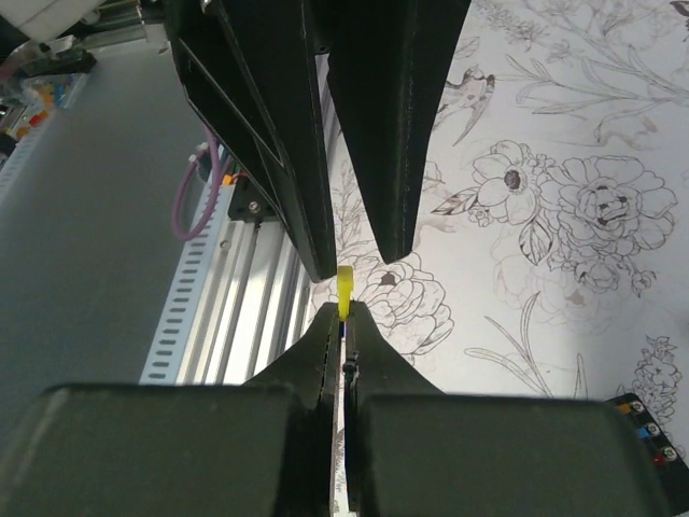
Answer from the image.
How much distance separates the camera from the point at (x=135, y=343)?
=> 43cm.
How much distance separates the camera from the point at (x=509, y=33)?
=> 50cm.
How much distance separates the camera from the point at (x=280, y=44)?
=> 9cm.
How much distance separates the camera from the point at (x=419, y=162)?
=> 12cm.
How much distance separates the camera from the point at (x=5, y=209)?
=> 59cm.
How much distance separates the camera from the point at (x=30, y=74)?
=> 71cm.
